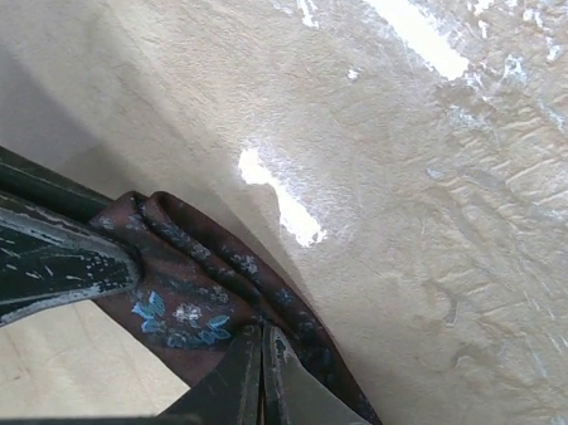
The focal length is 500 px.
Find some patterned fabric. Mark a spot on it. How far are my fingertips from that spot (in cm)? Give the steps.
Where the fingertips would meet: pixel (262, 335), depth: about 14.9 cm
Patterned fabric: pixel (204, 287), depth: about 14.3 cm
Ahead = object depth - fingertip depth = 14.3 - 14.9 = -0.6 cm
Right of the fingertips: about -1.7 cm
Down from the fingertips: about -1.5 cm
Distance = sqrt(ahead^2 + right^2 + down^2) = sqrt((-0.6)^2 + (-1.7)^2 + (-1.5)^2) = 2.3 cm
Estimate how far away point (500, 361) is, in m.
0.137
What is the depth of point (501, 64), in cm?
12.3
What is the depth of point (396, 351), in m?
0.149
